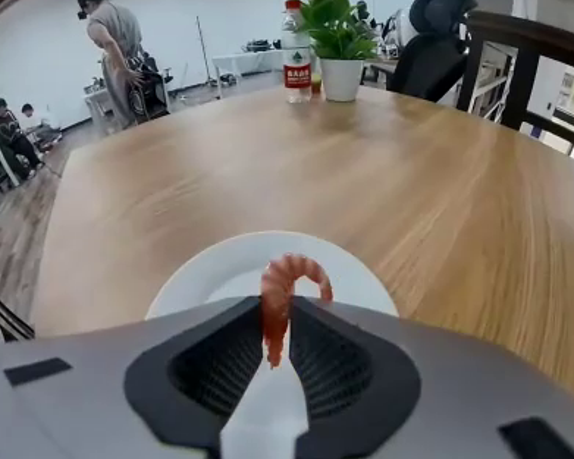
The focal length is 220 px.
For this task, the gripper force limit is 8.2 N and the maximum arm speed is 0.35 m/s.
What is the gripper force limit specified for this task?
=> The gripper force limit is 8.2 N.
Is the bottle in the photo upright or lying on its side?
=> The bottle is standing upright.
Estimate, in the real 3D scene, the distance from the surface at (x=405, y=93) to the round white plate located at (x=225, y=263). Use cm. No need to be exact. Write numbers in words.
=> Eighty-three centimetres
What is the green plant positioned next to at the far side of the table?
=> A plastic bottle with a red label
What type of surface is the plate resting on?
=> A wooden tabletop
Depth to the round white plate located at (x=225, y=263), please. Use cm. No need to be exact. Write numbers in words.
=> Seventeen centimetres
